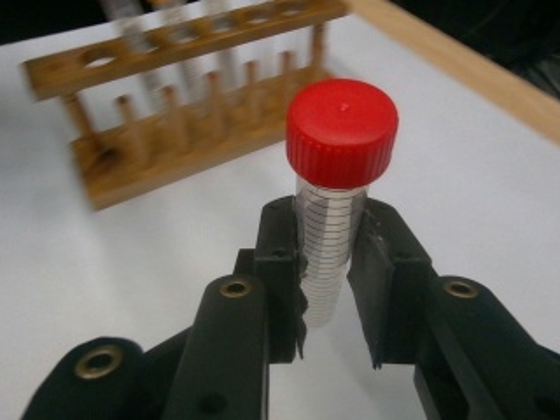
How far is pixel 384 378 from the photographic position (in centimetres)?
20.9

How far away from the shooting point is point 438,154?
32.0cm

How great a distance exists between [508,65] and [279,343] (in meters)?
1.75

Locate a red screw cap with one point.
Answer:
(342, 132)

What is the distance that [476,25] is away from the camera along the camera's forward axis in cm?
132.1

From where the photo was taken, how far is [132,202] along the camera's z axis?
28.4 centimetres

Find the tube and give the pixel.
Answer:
(329,237)

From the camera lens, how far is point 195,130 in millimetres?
312

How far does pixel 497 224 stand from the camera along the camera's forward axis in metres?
0.28

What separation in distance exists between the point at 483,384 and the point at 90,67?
26.9 cm

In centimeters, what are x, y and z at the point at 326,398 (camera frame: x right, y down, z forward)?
(2.5, 10.1, 20.3)

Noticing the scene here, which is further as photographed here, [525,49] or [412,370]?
[525,49]

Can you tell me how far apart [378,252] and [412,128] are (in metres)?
0.29

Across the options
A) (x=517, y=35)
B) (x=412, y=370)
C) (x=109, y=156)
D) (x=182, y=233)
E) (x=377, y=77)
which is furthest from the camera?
(x=517, y=35)

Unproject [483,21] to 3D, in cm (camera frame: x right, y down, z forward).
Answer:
(71.1, -65.7, 130.3)

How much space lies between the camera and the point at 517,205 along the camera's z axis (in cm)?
28.6

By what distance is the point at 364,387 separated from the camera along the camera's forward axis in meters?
0.21

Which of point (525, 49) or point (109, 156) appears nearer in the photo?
point (109, 156)

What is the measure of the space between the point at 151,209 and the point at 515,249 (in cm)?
26.2
